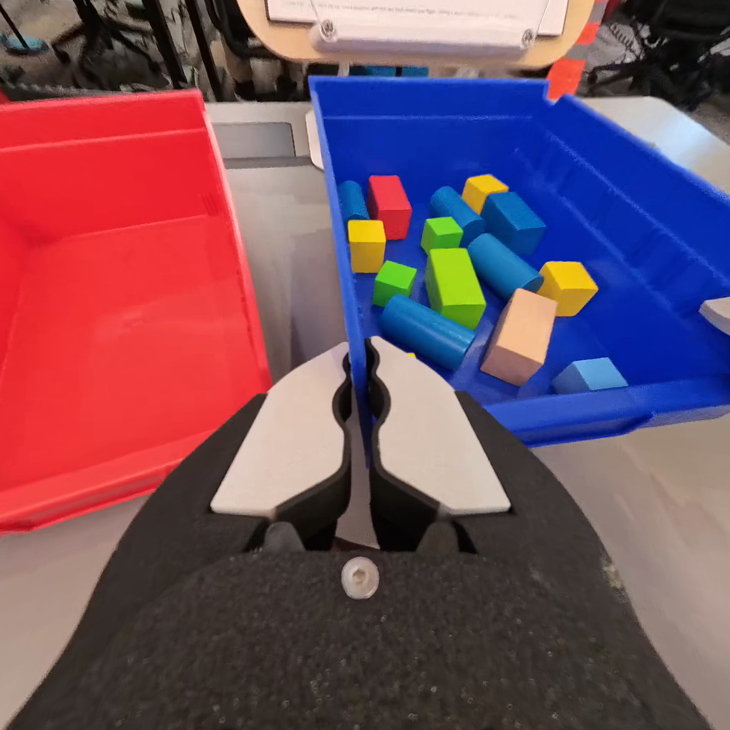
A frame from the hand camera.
viewer distance to the spot at pixel (473, 125): 285 mm.
viewer distance to the spot at pixel (442, 15): 282 mm.
viewer distance to the spot at pixel (94, 213): 298 mm.
viewer distance to the spot at pixel (456, 364): 197 mm.
viewer distance to the spot at pixel (235, 0): 1140 mm.
viewer distance to the spot at pixel (719, 263): 167 mm.
distance from camera to the spot at pixel (390, 266): 235 mm.
